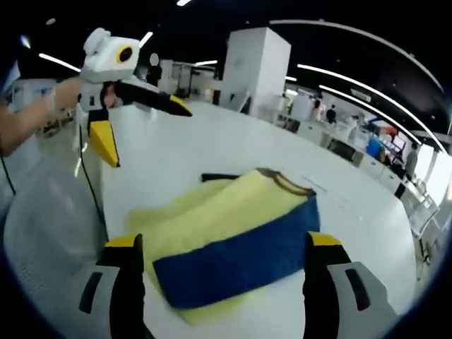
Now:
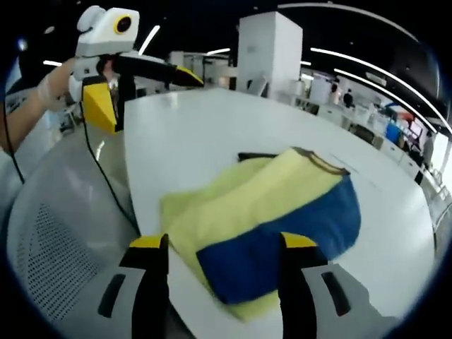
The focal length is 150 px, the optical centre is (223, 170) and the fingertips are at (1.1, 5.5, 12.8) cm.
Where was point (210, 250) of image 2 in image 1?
[166, 262]
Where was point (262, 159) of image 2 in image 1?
[224, 180]
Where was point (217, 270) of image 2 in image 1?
[170, 279]
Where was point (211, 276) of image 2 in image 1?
[165, 284]
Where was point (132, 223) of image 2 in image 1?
[104, 232]
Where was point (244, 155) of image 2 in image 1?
[207, 175]
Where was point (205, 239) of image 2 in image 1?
[162, 251]
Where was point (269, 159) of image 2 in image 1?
[231, 180]
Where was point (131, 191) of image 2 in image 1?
[104, 203]
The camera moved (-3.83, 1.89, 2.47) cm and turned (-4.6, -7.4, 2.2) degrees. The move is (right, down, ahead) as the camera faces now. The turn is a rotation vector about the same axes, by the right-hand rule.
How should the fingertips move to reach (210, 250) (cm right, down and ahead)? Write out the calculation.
Same point in image 1: (166, 262)
Lens distortion: too large to triangulate
Estimated depth: about 17.2 cm
Right of the camera: about -1.6 cm
Down from the camera: about 10.3 cm
Offset = (right, down, depth) - fingertips = (-1.6, 10.3, 17.2) - (1.1, 5.5, 12.8) = (-2.7, 4.8, 4.4) cm
Would closing now pinch that exact spot? no
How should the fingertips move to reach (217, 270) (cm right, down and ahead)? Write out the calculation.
Same point in image 1: (170, 279)
Lens distortion: too large to triangulate
Estimated depth: about 15.0 cm
Right of the camera: about -0.7 cm
Down from the camera: about 11.9 cm
Offset = (right, down, depth) - fingertips = (-0.7, 11.9, 15.0) - (1.1, 5.5, 12.8) = (-1.8, 6.4, 2.2) cm
Would closing now pinch that exact spot? no
